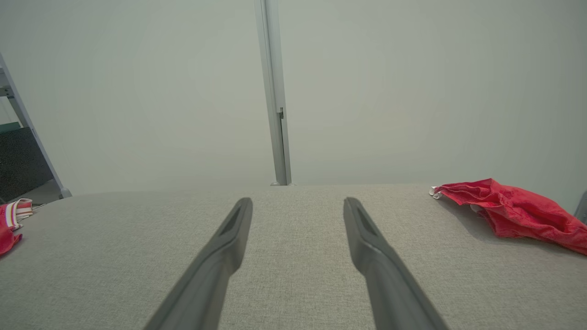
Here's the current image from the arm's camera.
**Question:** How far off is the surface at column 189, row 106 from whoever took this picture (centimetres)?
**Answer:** 75.4 cm.

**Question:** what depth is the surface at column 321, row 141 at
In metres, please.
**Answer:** 0.741 m.

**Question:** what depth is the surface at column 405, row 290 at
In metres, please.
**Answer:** 0.063 m.

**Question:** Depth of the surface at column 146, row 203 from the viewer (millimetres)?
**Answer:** 455 mm.

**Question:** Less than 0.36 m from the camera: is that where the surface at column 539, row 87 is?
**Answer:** No.

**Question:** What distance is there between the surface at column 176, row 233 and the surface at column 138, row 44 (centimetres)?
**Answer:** 69.2 cm.

